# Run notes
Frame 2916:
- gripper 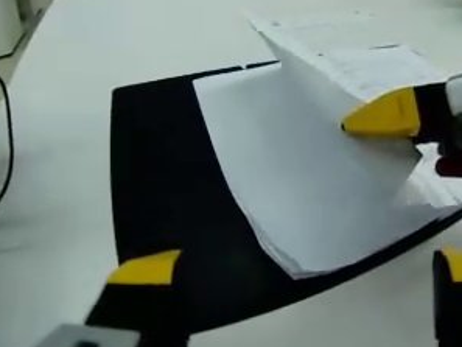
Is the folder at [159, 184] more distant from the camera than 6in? yes
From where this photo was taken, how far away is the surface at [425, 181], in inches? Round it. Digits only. 11
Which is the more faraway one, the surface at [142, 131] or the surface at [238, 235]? surface at [142, 131]
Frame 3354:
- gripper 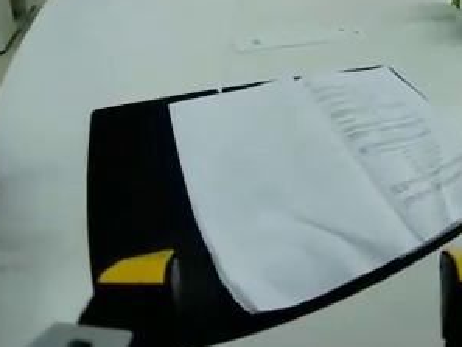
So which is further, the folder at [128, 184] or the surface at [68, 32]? surface at [68, 32]
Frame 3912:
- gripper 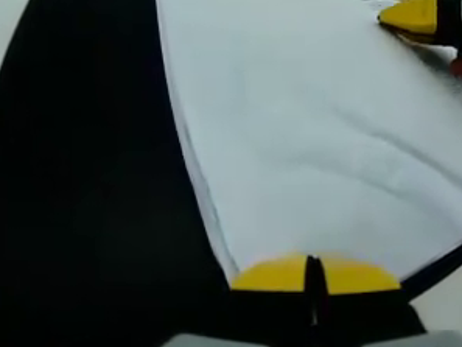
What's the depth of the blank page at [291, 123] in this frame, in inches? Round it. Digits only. 7
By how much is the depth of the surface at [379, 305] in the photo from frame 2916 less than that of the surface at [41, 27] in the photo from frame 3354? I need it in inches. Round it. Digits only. 16
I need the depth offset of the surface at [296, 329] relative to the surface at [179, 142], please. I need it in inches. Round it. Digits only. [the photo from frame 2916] -5
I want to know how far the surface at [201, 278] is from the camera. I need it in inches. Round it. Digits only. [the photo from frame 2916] 10
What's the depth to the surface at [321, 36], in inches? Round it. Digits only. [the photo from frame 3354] 23
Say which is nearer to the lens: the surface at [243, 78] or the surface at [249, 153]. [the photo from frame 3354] surface at [249, 153]
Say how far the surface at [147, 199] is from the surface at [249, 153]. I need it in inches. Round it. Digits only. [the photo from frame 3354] 5
